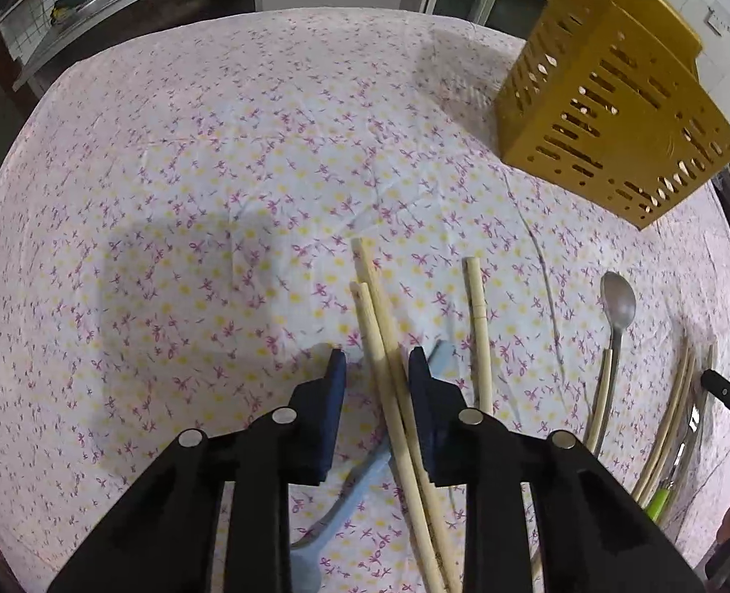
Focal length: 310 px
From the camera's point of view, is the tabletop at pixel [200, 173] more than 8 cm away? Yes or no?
Yes.

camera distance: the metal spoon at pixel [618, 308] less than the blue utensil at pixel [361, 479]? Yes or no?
No.

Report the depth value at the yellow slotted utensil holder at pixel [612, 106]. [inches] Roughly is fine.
4 in.

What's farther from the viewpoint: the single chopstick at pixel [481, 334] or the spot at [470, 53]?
The spot at [470, 53].

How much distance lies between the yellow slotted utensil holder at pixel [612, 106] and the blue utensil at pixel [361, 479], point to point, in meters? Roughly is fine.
0.23 m.

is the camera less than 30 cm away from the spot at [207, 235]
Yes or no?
Yes.

